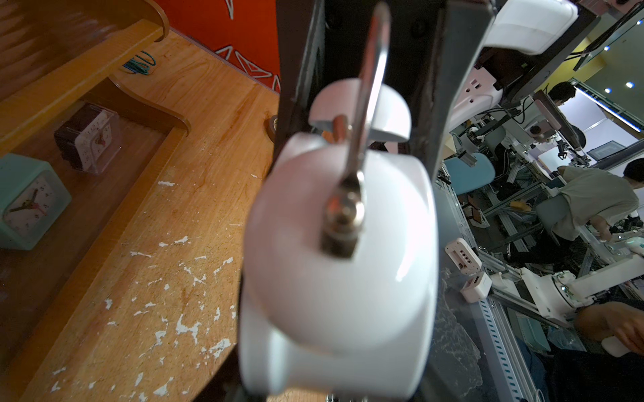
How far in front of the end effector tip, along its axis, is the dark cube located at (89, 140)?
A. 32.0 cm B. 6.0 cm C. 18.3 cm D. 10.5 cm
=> C
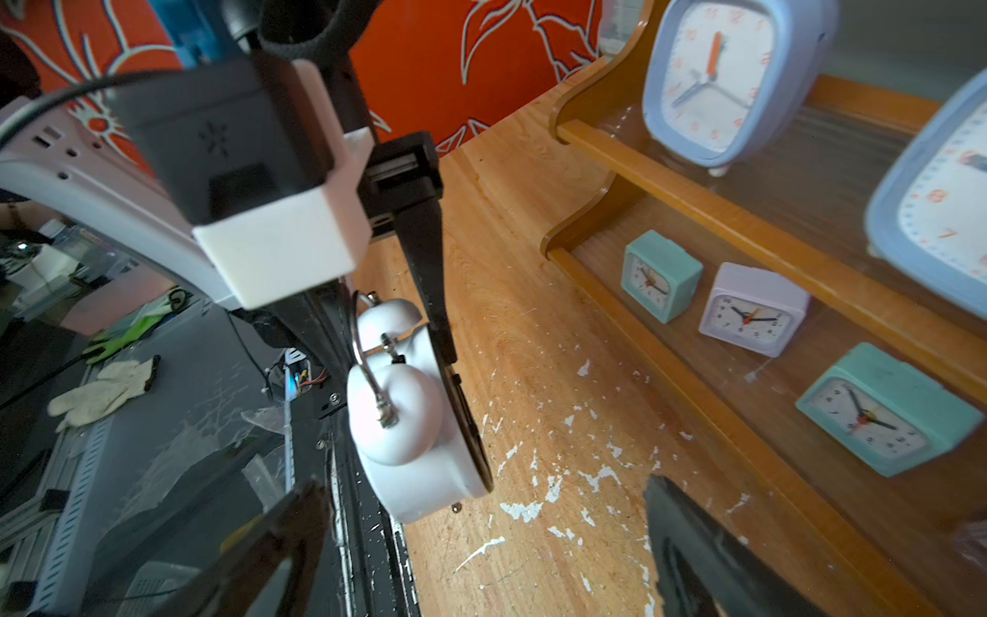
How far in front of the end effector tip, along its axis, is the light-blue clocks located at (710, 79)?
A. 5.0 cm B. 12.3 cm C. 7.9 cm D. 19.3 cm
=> D
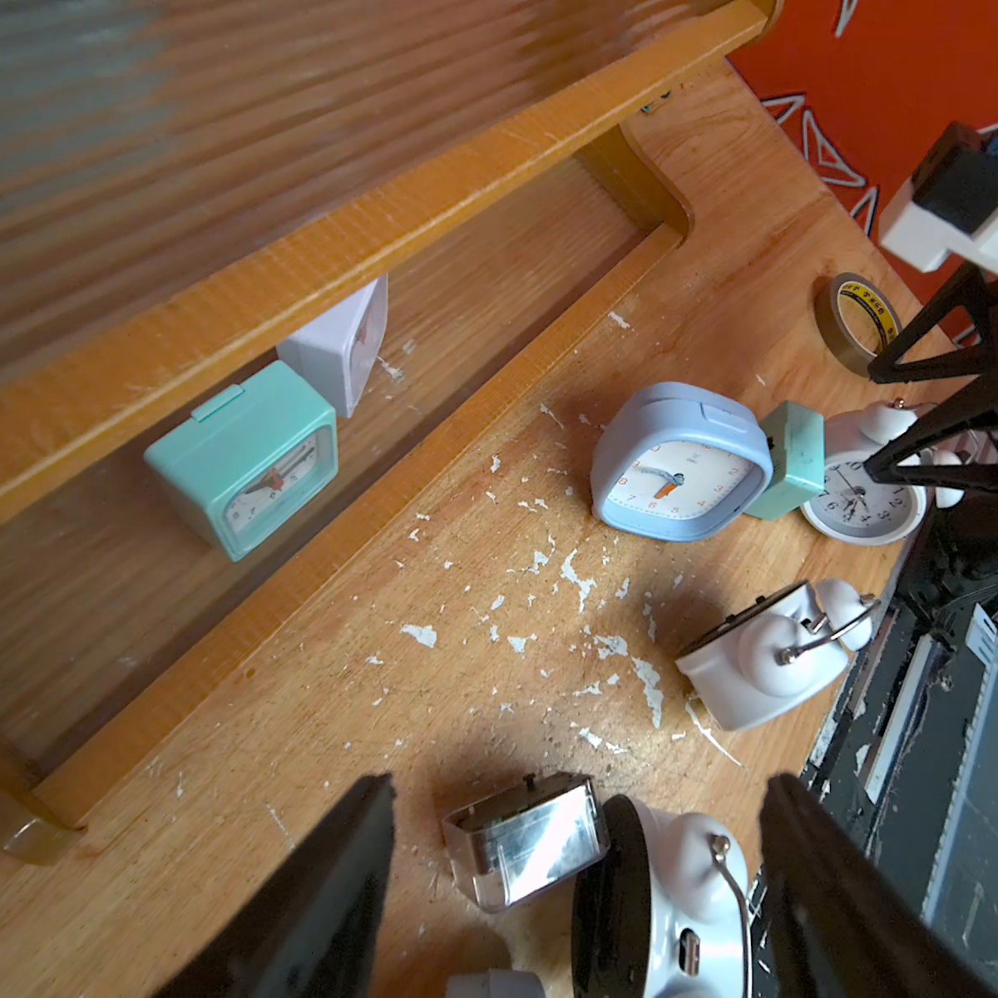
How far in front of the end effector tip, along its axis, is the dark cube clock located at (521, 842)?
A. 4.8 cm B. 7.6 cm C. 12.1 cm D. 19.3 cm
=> B
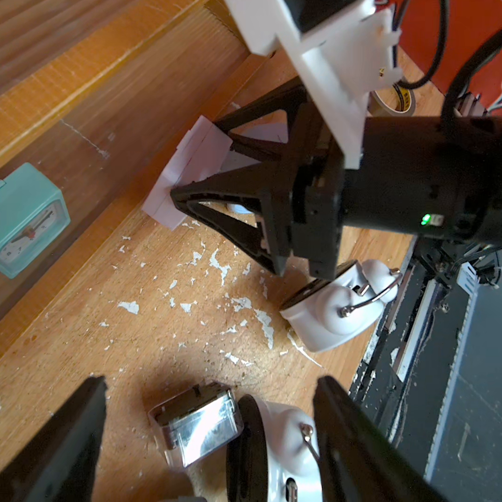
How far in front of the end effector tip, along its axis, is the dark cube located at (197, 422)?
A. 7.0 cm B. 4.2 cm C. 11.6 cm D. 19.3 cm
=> A
